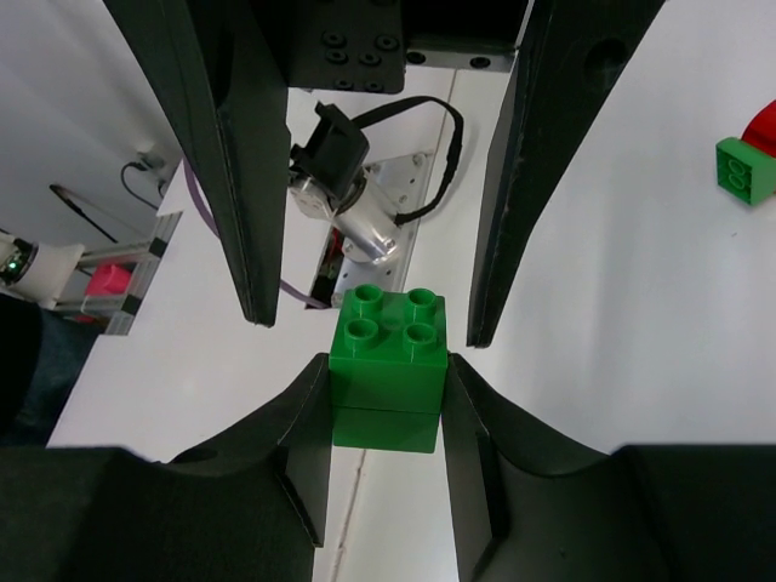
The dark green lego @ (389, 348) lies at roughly 0.130 meters from the camera.
